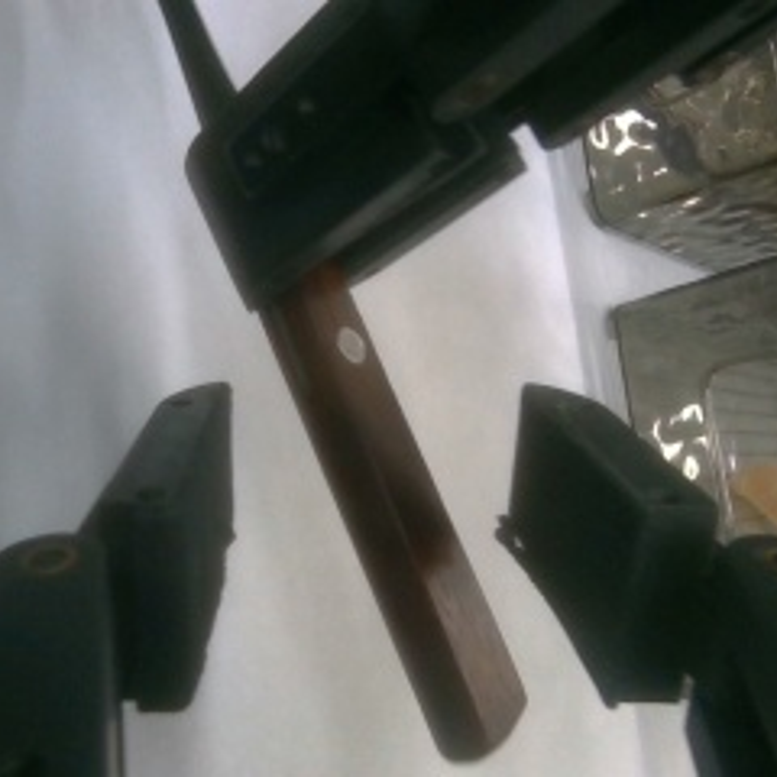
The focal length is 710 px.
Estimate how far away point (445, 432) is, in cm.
20.1
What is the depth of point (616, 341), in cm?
27.7
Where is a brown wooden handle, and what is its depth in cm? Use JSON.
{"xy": [451, 649], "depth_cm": 9.6}
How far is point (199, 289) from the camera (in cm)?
15.7
